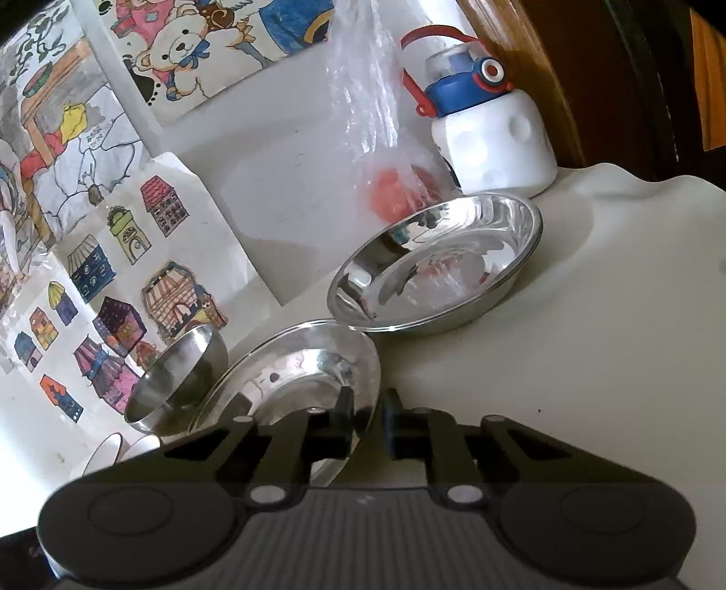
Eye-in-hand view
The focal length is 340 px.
27 centimeters: is the plate seen at (290, 381) farther than that from the camera? Return a boolean.
=> False
Say the depth of the blue lid. [centimeters] Round it.
=> 24
